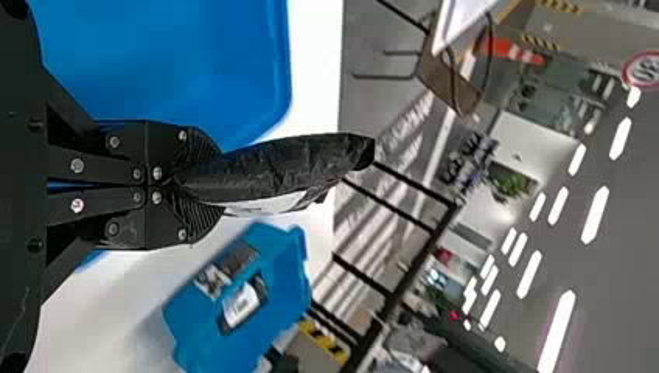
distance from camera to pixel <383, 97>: 2.718 metres.
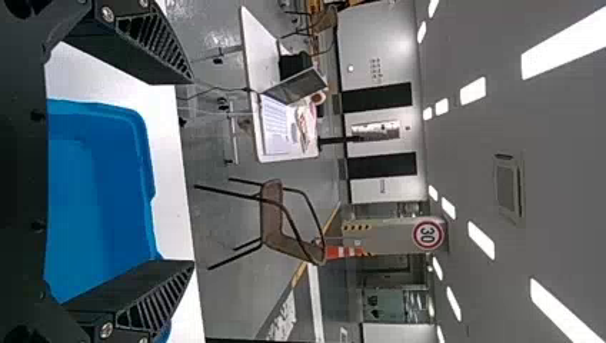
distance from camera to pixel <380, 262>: 10.327 metres.
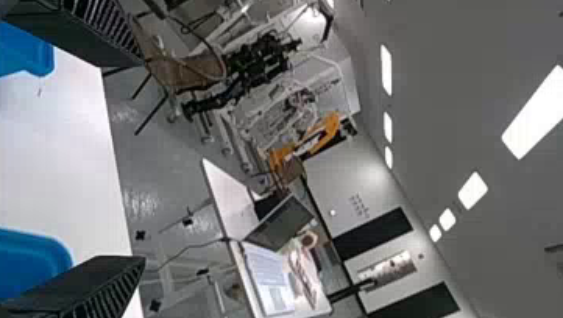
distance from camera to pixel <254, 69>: 3.289 metres.
